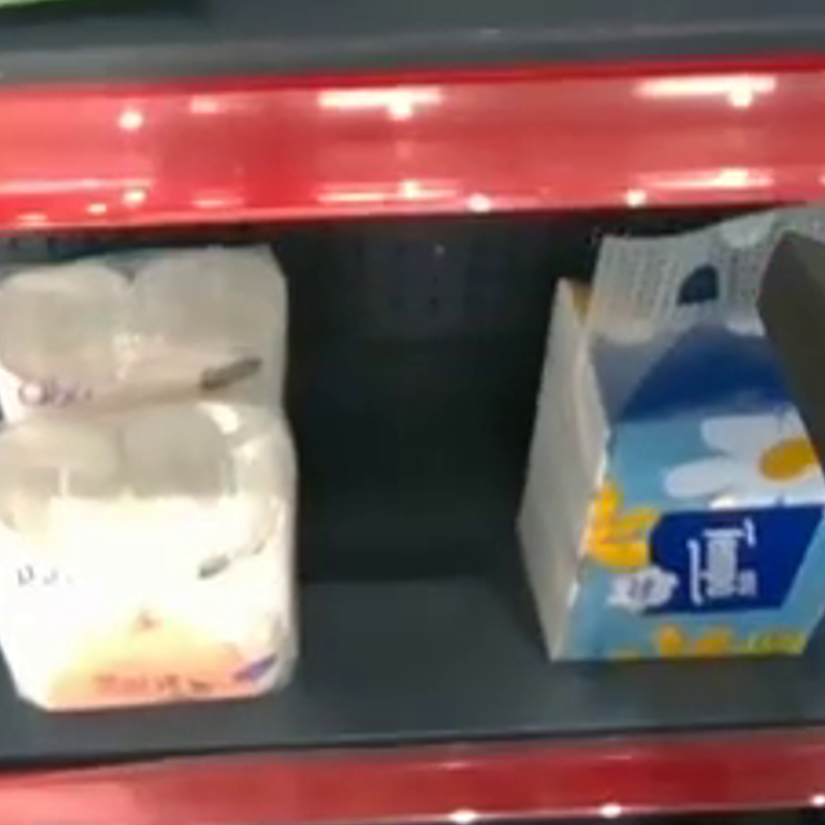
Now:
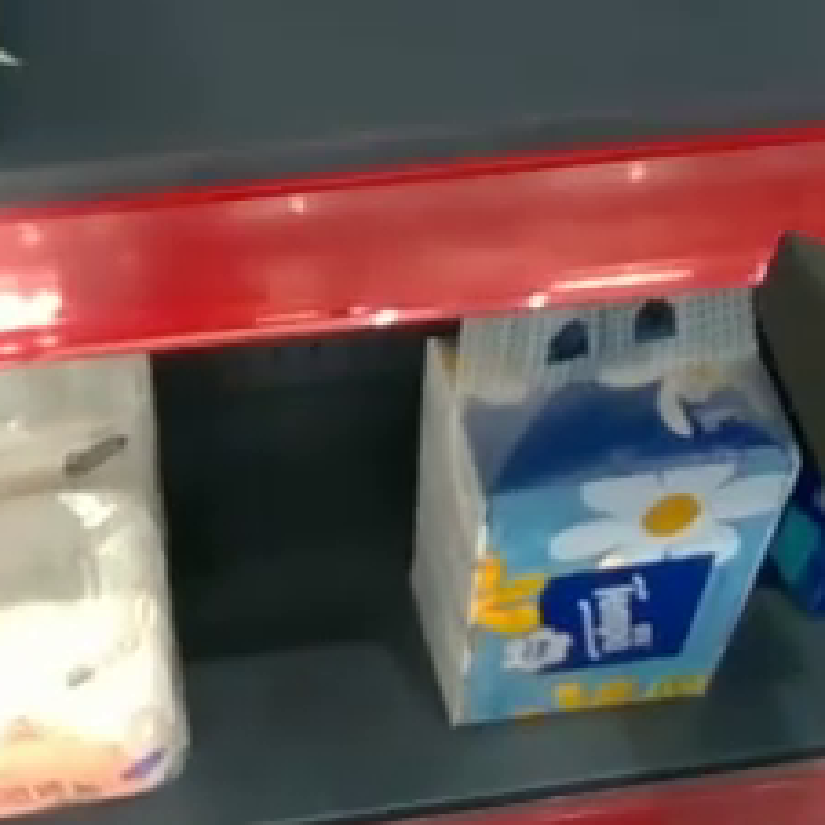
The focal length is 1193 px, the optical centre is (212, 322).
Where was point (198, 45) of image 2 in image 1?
out of view
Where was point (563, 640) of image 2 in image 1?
[669, 581]
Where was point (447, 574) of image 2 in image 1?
[558, 512]
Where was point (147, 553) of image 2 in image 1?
[281, 460]
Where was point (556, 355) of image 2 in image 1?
[686, 298]
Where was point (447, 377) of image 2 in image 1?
[577, 316]
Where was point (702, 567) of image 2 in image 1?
[813, 517]
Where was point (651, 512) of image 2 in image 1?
[767, 456]
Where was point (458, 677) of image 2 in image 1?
[562, 611]
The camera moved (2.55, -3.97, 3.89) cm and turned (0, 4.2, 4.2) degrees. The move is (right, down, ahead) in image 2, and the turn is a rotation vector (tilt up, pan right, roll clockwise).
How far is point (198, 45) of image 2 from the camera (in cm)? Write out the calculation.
In image 1: out of view, so can't triangulate
Estimated depth ≈ 33.9 cm
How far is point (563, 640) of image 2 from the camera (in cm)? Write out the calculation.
In image 1: (669, 581)
Lens distortion: small
Without the rotation = (669, 581) rotated by (0, -4.2, -4.2) degrees = (588, 544)
Shift in y = 544 - 640 = -96 px
Pixels from centre = 544 - 322 = 222 px
Depth = (focal length * move down - pixels from centre * move ahead) / shift = (1193 * (-3.97) - 222 * 3.89) / (-96) = (-4736.21 - 863.58) / (-96) = -5599.79 / (-96) = 58.3 cm
